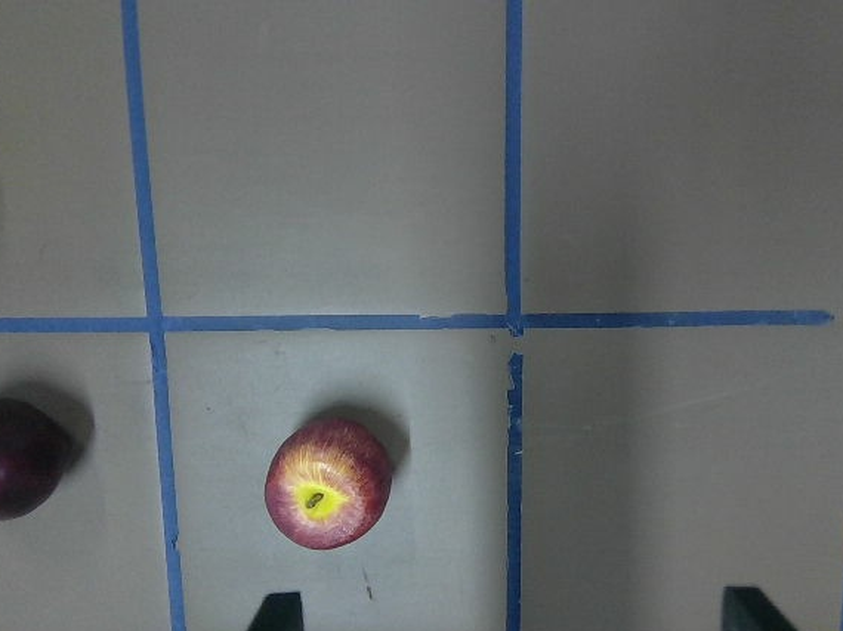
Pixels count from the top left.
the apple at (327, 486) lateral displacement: 9.2 cm to the left
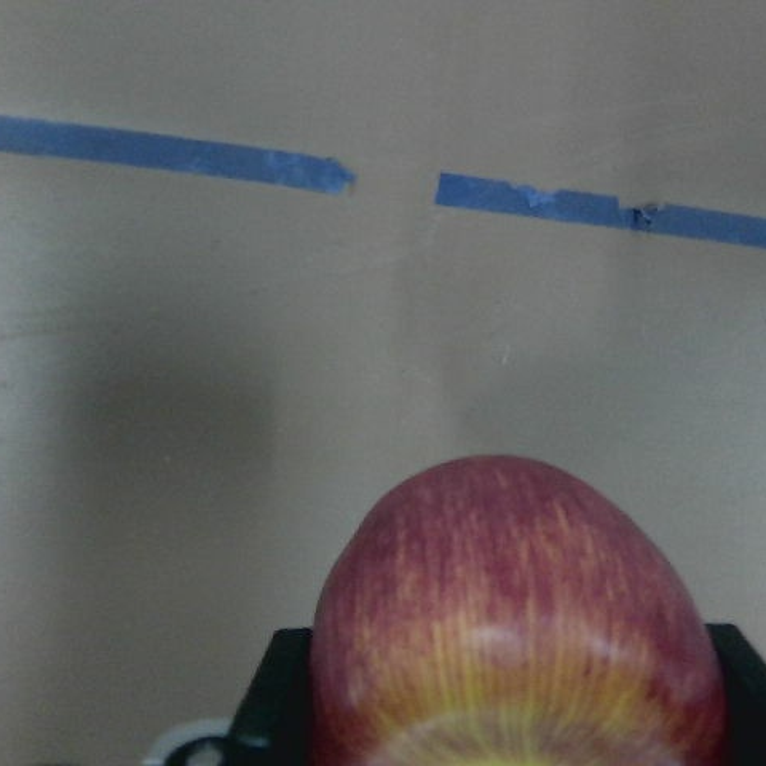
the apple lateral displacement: 0.2 cm to the left
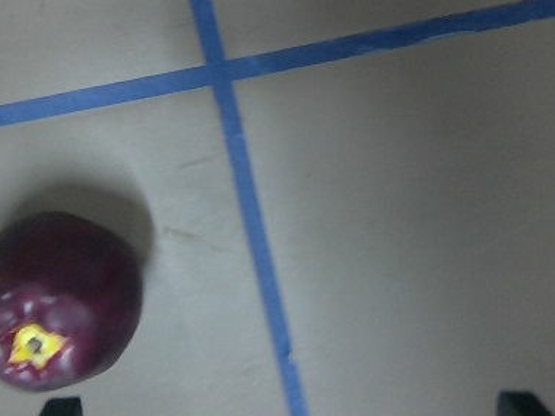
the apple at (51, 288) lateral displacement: 8.8 cm to the left
